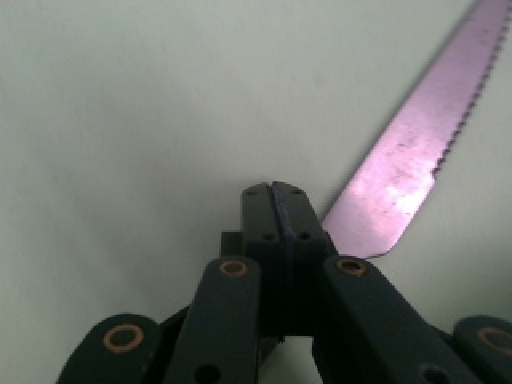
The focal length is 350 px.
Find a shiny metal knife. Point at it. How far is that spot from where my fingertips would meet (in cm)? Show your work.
Where the fingertips would meet: at (265, 212), depth ~ 11.2 cm
Shiny metal knife: at (378, 204), depth ~ 10.6 cm
Forward = object depth - fingertip depth = 10.6 - 11.2 = -0.6 cm
Right of the fingertips ~ 3.4 cm
Down from the fingertips ~ -0.3 cm
Distance = sqrt(forward**2 + right**2 + down**2) = sqrt((-0.6)**2 + 3.4**2 + (-0.3)**2) = 3.5 cm
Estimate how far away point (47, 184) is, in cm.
11.9
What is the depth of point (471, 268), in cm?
10.2
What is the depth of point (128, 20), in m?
0.12
